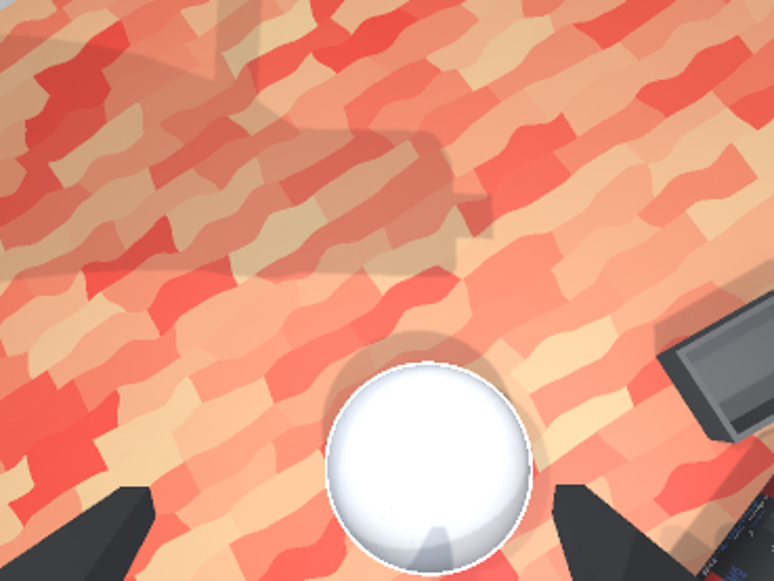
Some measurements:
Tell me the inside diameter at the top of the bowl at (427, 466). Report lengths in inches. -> 4.4
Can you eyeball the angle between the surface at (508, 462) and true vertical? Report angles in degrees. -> 40
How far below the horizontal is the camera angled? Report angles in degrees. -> 77
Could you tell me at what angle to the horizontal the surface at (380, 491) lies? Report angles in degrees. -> 37
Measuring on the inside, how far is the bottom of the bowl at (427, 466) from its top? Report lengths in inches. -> 1.4
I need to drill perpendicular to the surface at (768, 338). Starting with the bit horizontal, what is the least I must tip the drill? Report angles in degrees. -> 90
